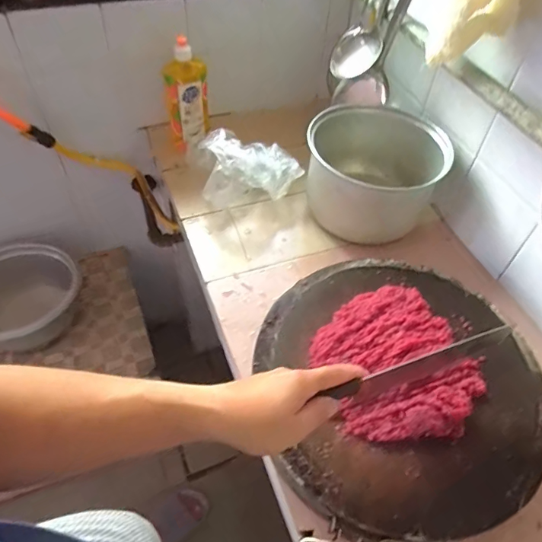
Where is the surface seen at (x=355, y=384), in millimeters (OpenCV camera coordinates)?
(84, 112, 441)

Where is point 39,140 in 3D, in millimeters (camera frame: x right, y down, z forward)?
(-463, -261, 884)

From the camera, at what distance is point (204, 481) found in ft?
4.064

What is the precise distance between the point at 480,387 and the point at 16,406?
0.507 meters

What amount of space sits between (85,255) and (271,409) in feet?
3.233

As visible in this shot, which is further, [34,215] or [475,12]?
[34,215]

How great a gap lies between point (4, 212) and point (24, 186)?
10.4 centimetres

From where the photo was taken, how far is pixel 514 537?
50.8cm

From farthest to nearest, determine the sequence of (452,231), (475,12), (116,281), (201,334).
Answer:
(201,334) → (116,281) → (452,231) → (475,12)

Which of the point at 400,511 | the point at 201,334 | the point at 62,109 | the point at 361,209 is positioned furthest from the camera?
the point at 201,334

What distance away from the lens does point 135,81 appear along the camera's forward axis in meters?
1.004

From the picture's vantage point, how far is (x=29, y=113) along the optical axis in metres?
1.015

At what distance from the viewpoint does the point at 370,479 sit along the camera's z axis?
492 millimetres

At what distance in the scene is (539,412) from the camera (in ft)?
1.786

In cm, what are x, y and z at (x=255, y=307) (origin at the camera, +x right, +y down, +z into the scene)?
(-2.4, 5.7, 69.1)

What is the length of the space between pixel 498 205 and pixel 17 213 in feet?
3.388

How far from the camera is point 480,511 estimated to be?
0.479 metres

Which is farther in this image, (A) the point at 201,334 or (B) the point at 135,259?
(A) the point at 201,334

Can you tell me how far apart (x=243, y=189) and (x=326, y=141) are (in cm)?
18.9

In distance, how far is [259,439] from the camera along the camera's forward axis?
15.15 inches

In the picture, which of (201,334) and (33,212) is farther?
(201,334)

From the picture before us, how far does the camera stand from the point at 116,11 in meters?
0.810

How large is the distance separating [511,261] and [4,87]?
3.370 feet
